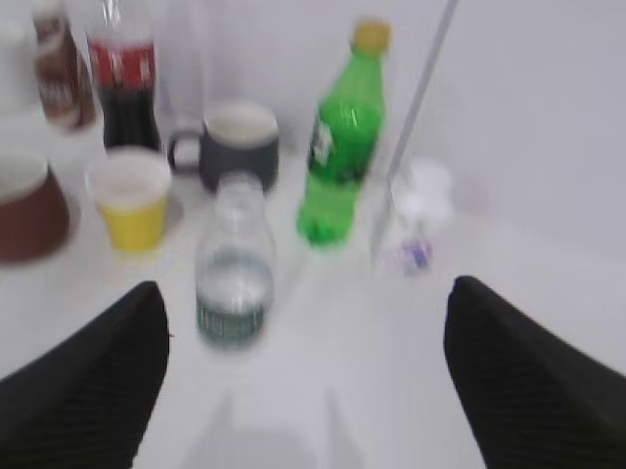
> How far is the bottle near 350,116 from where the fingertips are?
11.4 inches
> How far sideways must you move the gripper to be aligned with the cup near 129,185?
6.3 inches to the left
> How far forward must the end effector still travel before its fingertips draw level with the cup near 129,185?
12.6 inches
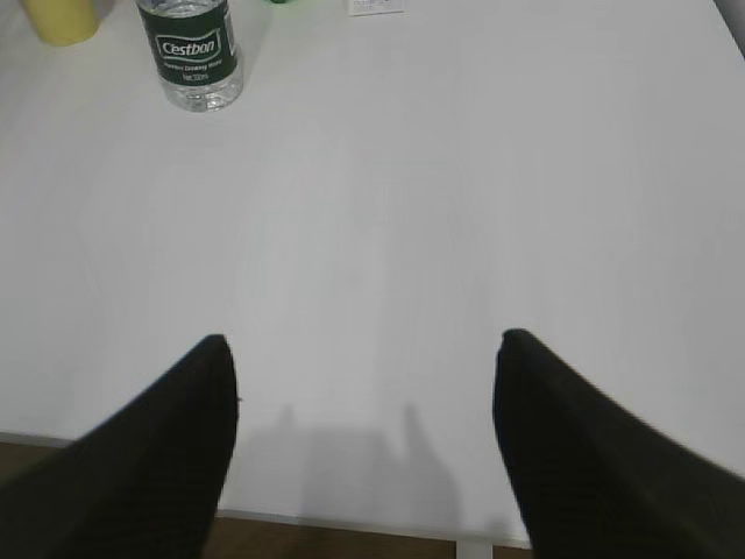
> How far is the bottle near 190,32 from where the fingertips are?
12.7 inches
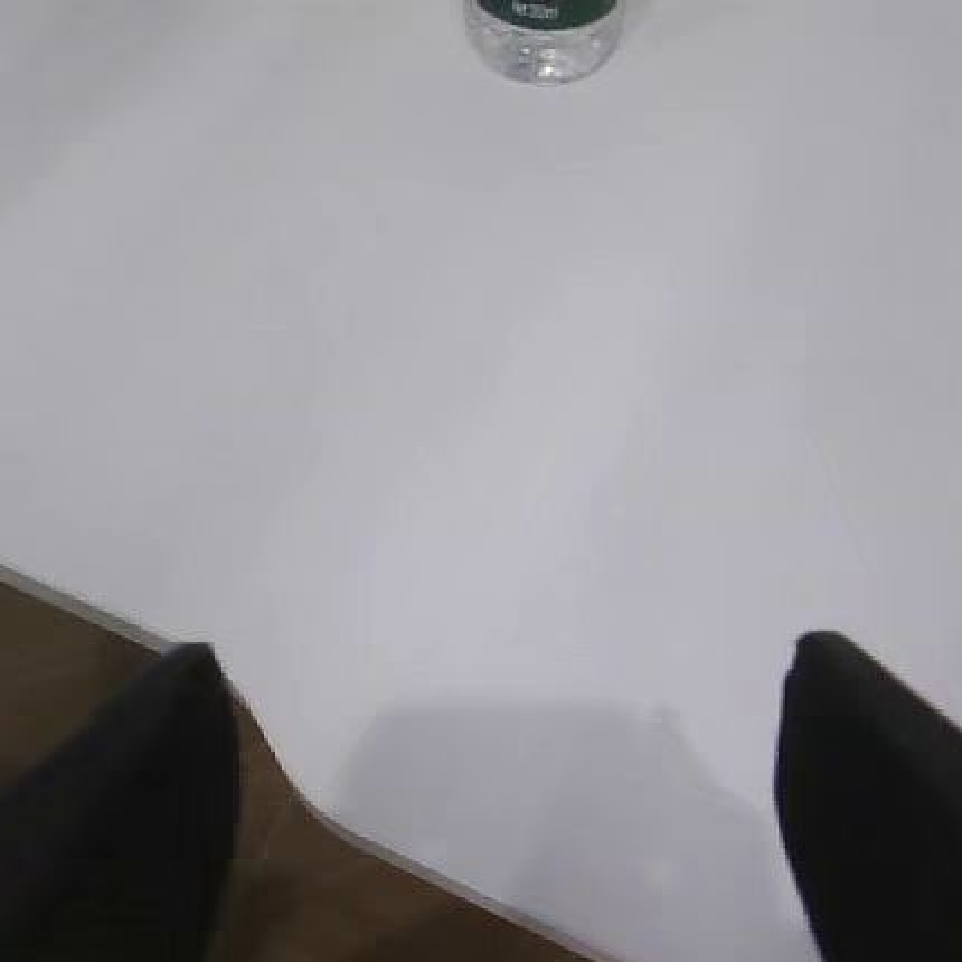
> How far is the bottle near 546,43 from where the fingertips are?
13.6 inches
